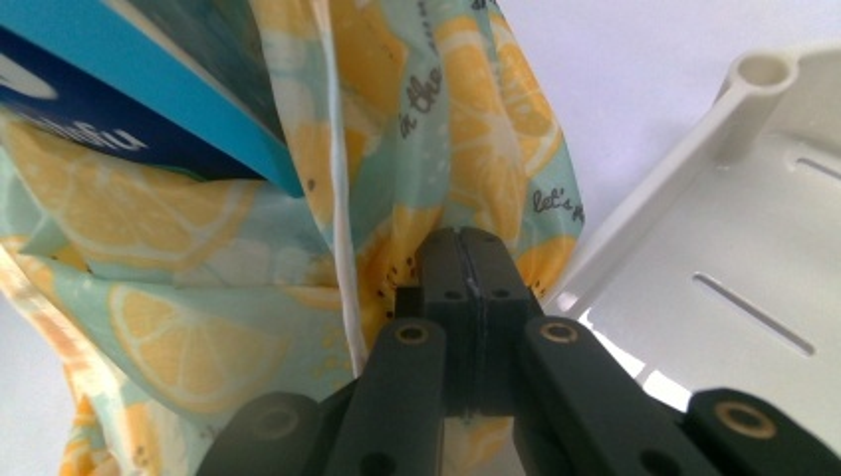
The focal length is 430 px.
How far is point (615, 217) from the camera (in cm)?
12.3
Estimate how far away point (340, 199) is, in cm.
8.1
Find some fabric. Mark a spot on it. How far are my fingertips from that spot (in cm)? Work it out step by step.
Where the fingertips would meet: at (453, 262), depth ≈ 11.2 cm
Fabric: at (203, 290), depth ≈ 10.6 cm
Forward = object depth − fingertip depth = 10.6 − 11.2 = -0.6 cm
Right of the fingertips ≈ -6.2 cm
Down from the fingertips ≈ 0.7 cm
Total distance = √(forward² + right² + down²) = √((-0.6)² + (-6.2)² + 0.7²) = 6.3 cm
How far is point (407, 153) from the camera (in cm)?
9.4
